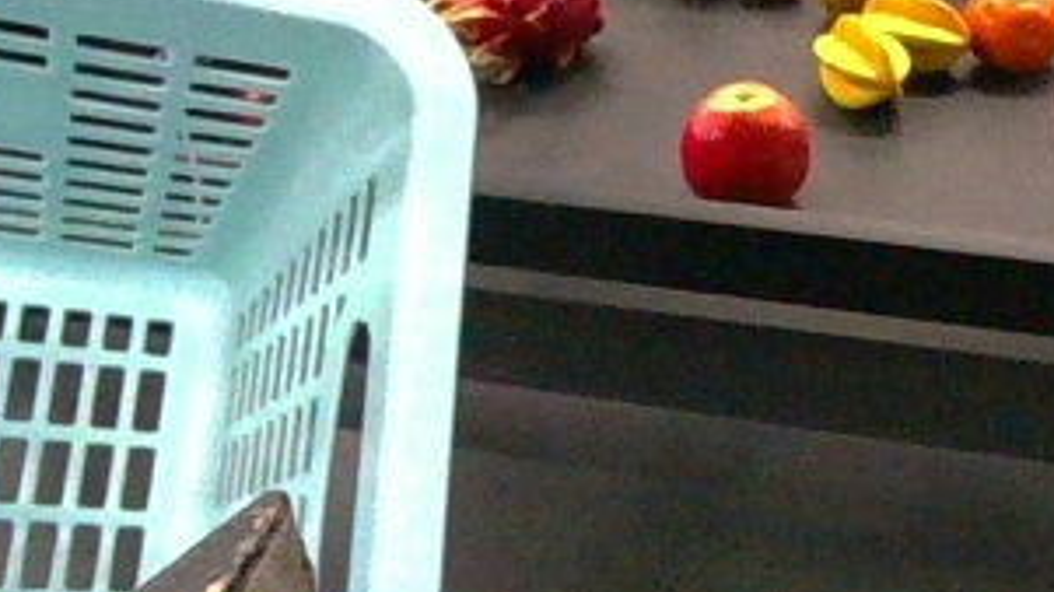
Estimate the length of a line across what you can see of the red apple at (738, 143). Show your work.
True size: about 9.3 cm
Endpoints: (681, 143), (810, 143)
Apparent size = 810 - 681 = 129 px
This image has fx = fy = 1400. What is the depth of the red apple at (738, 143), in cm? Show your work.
Depth = focal length * true size / apparent size = 1400 * 9.3 / 129 = 100.9 cm
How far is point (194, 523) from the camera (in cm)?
47.2
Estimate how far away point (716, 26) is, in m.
1.300
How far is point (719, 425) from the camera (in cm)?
78.7
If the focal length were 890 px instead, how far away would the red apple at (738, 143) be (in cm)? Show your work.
Depth = focal length * true size / apparent size = 890 * 9.3 / 129 = 64.2 cm
